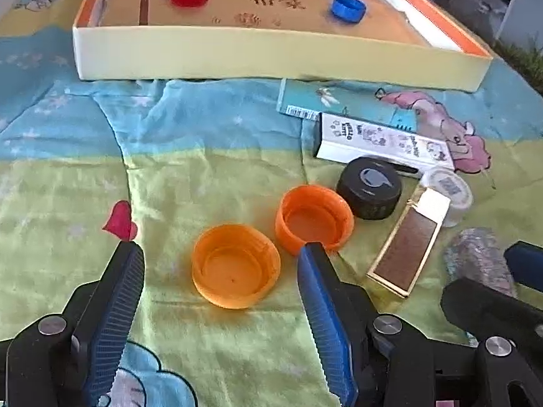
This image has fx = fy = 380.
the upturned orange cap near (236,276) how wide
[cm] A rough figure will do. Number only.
3
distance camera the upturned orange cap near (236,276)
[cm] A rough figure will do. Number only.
13
